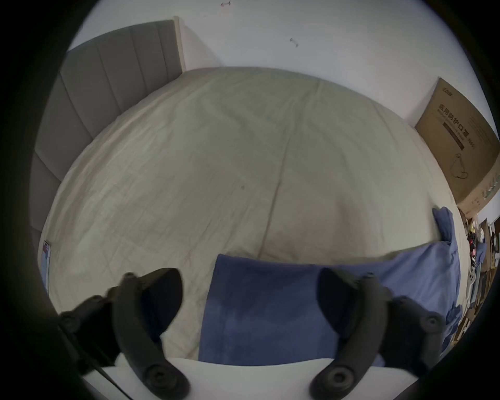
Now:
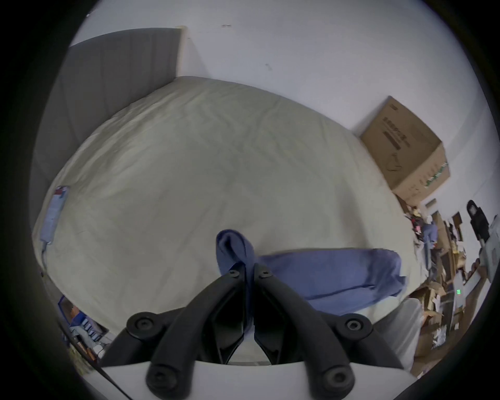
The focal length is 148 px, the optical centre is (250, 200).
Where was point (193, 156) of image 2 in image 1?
[167, 215]
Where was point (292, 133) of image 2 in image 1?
[357, 132]
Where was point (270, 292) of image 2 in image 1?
on the gripper
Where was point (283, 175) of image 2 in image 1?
[366, 240]
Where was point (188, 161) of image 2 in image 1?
[158, 231]
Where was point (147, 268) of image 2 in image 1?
out of view
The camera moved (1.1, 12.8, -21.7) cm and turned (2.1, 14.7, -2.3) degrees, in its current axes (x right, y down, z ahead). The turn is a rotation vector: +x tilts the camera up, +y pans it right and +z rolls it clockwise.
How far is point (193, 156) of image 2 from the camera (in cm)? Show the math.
Match in image 1: (167, 215)
Lens distortion: too large to triangulate
Depth ≈ 34.0 cm
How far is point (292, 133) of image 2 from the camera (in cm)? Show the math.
Match in image 1: (357, 132)
Lens distortion: too large to triangulate
Depth ≈ 53.4 cm
